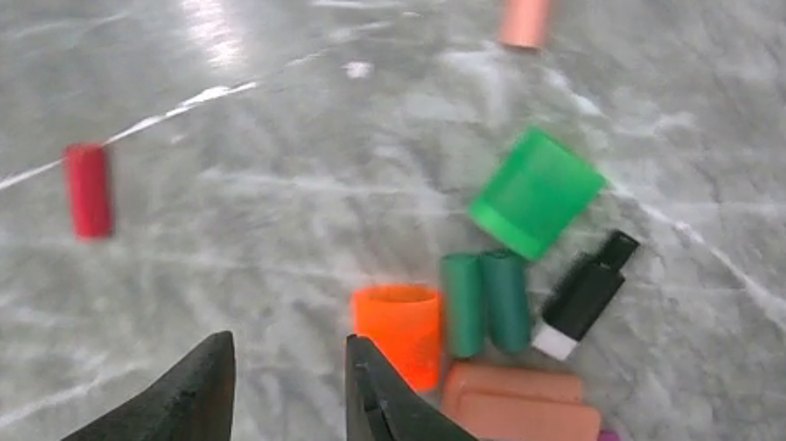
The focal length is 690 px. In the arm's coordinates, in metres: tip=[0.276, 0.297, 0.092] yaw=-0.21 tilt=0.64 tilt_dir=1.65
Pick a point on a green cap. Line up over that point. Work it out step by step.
Green cap: pixel (545, 186)
Spot straight below the gripper: (345, 262)
Gap right in the picture ≈ 0.058 m
Gap up in the picture ≈ 0.029 m
Picture right, in the arm's axes = (cos(yaw), sin(yaw)) = (cos(-0.21), sin(-0.21)) = (0.978, -0.208)
Picture up, in the arm's axes = (-sin(yaw), cos(yaw)) = (0.208, 0.978)
Move = gap right * picture right + gap up * picture up = 0.058 * (0.978, -0.208) + 0.029 * (0.208, 0.978) = (0.063, 0.016) m
Goal = tip + move = (0.276, 0.297) + (0.063, 0.016) = (0.339, 0.313) m
Length of the move = sqrt(0.063^2 + 0.016^2) = 0.065 m
Lined up already (within 0.02 m)? 0.065 >= 0.02, so no
